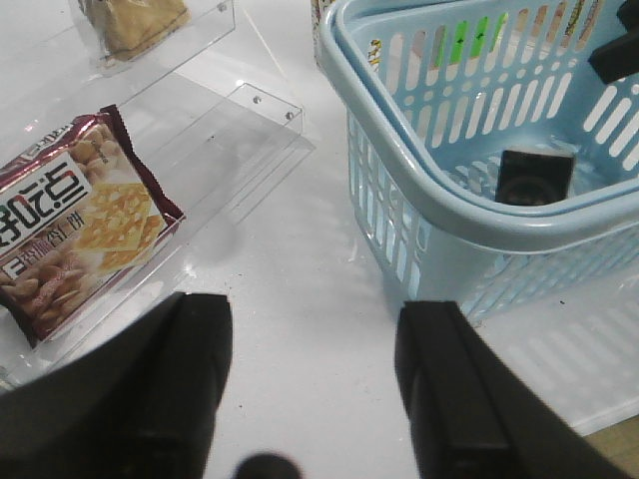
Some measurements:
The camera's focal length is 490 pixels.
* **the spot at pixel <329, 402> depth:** 356mm
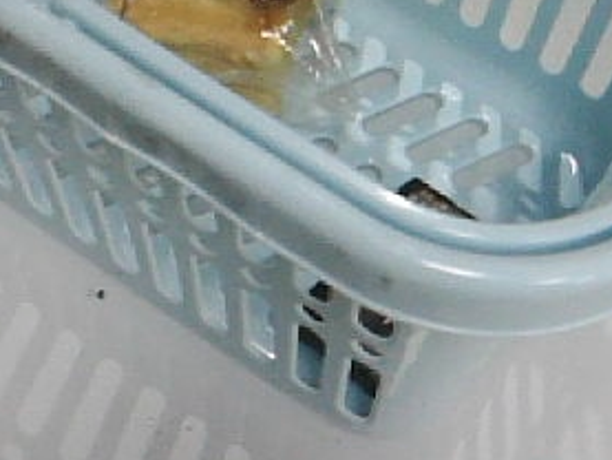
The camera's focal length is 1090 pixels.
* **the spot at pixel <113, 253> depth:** 383mm
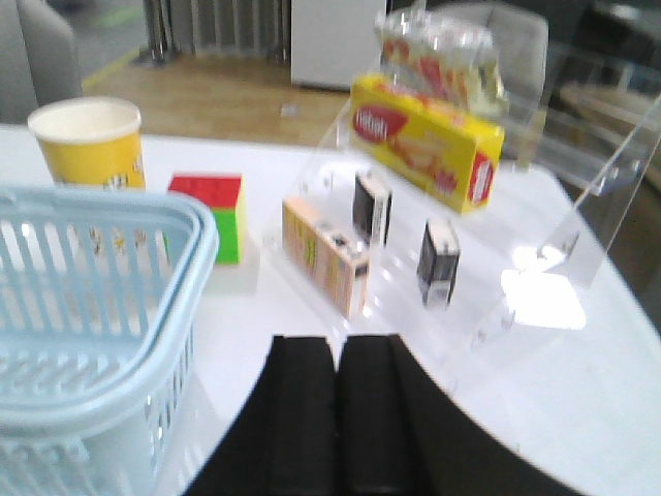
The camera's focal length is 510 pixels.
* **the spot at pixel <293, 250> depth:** 644mm
